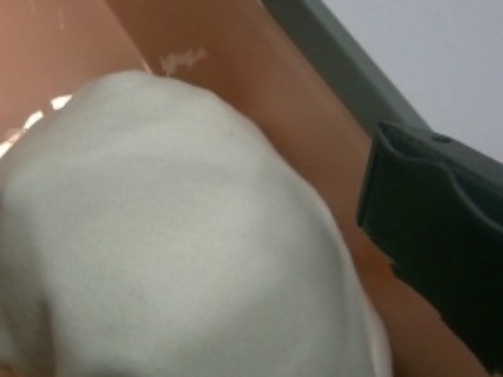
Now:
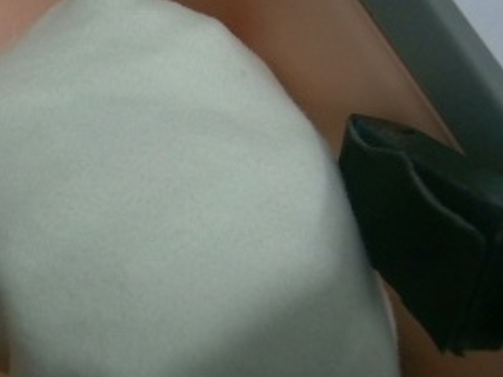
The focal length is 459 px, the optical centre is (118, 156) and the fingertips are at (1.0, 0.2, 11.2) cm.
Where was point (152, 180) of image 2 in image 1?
[166, 218]
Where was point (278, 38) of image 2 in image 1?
[268, 105]
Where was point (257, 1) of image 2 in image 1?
[249, 75]
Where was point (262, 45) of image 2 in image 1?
[255, 110]
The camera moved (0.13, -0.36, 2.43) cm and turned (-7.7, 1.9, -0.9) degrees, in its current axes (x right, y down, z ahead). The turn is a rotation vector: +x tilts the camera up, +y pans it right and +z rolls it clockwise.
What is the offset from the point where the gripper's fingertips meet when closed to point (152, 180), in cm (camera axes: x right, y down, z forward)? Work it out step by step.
In image 1: (166, 218)
Lens distortion: small
Corrected for the turn = (166, 218) rotated by (7.7, -1.9, 0.9) degrees = (150, 156)
Disparity in y = 156 - 180 = -24 px
Pixels from centre = 156 - 156 = 0 px
Depth = (focal length * move down - pixels from centre * move ahead) / disparity = (459 * (-0.36) - 0 * 2.43) / (-24) = (-165.24 - 0) / (-24) = -165.24 / (-24) = 6.9 cm
Right of the camera = (x - centre x) * depth / focal length = (152 - 118) * 6.9 / 459 = 0.5 cm
Down from the camera = (y - centre y) * depth / focal length = (180 - 156) * 6.9 / 459 = 0.4 cm
From the fingertips = (right, down, depth) - fingertips = (0.5, 0.4, 6.9) - (1.0, 0.2, 11.2) = (-0.5, 0.2, -4.3) cm
Would closing now pinch that exact spot? maybe
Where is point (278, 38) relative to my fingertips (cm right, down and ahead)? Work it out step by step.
In image 1: (268, 105)
Lens distortion: small
Corrected for the turn = (268, 105) rotated by (7.7, -1.9, 0.9) degrees = (256, 44)
Disparity in x = 256 - 278 = -22 px
Pixels from centre = 256 - 118 = 138 px
Depth = (focal length * move right - pixels from centre * move ahead) / disparity = (459 * 0.13 - 138 * 2.43) / (-22) = (59.67 - 335.34) / (-22) = -275.67 / (-22) = 12.5 cm
Right of the camera = (x - centre x) * depth / focal length = (278 - 118) * 12.5 / 459 = 4.4 cm
Down from the camera = (y - centre y) * depth / focal length = (38 - 156) * 12.5 / 459 = -3.2 cm
From the fingertips = (right, down, depth) - fingertips = (4.4, -3.2, 12.5) - (1.0, 0.2, 11.2) = (3.4, -3.4, 1.3) cm
Would closing now pinch that exact spot? no
